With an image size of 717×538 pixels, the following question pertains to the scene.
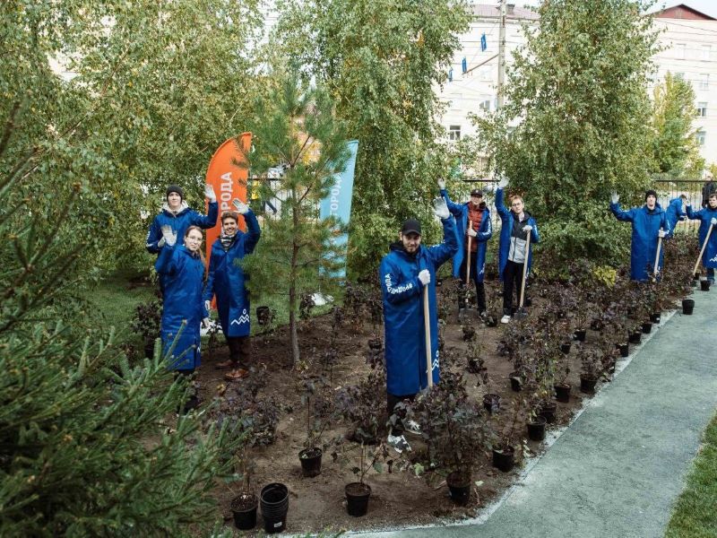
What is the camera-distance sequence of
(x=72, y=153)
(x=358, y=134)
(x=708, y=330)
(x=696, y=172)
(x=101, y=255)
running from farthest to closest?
(x=696, y=172)
(x=358, y=134)
(x=708, y=330)
(x=101, y=255)
(x=72, y=153)

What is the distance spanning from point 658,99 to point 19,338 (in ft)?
111

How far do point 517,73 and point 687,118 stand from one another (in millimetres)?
23799

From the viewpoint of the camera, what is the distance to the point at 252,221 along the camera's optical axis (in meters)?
6.50

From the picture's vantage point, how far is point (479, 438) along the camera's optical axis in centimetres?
392

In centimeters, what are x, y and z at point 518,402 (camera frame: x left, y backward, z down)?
(-143, -488, 119)

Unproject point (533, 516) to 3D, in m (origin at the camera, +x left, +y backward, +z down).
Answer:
(-1.28, -4.00, 1.80)

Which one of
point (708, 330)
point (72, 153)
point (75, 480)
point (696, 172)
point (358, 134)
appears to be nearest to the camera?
point (75, 480)

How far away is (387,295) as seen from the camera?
4.89 meters

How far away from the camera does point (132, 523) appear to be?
1707 millimetres

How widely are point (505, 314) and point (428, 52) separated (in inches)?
205

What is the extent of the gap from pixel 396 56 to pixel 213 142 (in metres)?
3.75

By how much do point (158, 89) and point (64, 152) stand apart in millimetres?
3298

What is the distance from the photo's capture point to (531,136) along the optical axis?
1133 centimetres

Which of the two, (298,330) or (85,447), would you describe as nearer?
(85,447)

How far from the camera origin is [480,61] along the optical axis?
130 ft

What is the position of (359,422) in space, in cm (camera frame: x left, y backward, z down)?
(-1, -468, 131)

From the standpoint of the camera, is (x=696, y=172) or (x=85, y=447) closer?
(x=85, y=447)

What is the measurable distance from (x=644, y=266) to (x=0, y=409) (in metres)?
10.6

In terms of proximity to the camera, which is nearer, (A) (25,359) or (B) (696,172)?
(A) (25,359)

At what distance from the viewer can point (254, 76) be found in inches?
414

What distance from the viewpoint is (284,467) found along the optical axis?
4711 mm

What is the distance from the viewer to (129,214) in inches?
252
